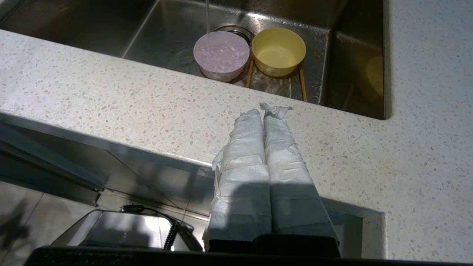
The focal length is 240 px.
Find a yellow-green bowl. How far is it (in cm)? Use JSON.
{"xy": [278, 49], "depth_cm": 56.5}
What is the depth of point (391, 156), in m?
0.228
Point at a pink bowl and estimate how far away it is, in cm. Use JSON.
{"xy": [221, 53], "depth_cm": 51.9}
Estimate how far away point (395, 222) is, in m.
0.200
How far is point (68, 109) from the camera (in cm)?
24.9
